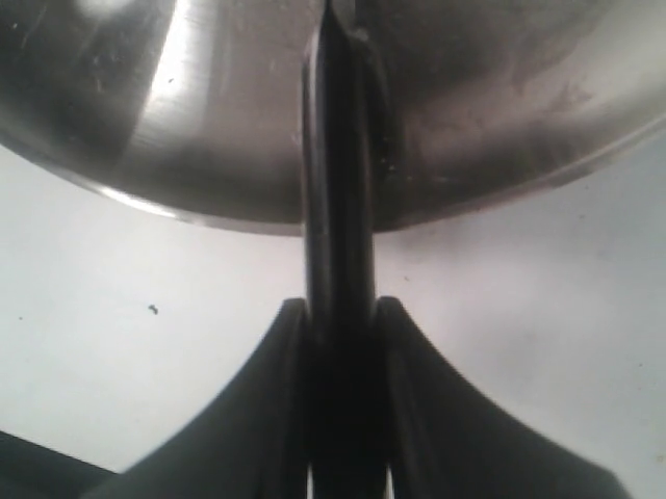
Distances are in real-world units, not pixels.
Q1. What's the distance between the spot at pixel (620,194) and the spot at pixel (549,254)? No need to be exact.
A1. 0.02 m

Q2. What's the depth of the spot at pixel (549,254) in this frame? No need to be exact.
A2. 0.14 m

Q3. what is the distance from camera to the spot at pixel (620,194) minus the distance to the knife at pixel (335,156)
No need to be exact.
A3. 0.03 m

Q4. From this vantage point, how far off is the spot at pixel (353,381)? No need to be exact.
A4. 0.10 m

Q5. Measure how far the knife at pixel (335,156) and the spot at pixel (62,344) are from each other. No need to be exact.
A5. 0.14 m

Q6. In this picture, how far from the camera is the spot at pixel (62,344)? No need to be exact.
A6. 0.19 m

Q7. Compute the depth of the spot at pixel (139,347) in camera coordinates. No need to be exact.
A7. 0.18 m

